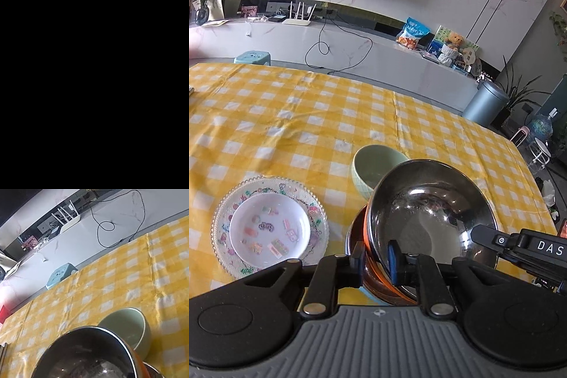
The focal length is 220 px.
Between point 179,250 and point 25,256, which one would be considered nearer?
point 179,250

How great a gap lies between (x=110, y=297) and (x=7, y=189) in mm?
1613

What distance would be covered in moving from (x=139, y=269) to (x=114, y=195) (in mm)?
1273

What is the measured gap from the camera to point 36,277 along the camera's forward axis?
191.8 centimetres

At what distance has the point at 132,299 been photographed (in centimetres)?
41.7

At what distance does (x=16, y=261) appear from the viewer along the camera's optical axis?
2.117m

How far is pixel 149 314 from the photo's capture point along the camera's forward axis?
362 mm

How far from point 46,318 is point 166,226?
400 mm

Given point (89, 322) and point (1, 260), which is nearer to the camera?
point (89, 322)

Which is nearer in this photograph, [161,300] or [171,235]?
[161,300]

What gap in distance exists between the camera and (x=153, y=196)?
1422 mm

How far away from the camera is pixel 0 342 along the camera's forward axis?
0.712 metres

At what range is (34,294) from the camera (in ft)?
6.597

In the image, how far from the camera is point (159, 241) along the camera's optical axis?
0.515 meters

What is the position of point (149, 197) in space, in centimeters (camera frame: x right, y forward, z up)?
(34.8, 143.5, 60.7)

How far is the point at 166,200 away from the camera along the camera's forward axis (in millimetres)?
1427

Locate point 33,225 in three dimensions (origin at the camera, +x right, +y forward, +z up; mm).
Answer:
(-566, 1932, 535)

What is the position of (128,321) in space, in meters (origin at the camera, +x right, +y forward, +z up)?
(0.051, 0.325, -0.056)

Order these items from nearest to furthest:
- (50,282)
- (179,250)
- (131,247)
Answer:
(179,250) → (131,247) → (50,282)

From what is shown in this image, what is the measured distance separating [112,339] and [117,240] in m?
1.547

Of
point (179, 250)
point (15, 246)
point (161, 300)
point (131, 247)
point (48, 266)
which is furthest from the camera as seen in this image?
point (15, 246)

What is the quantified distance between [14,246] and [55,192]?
0.698m

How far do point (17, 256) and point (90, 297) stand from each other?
1.816 m
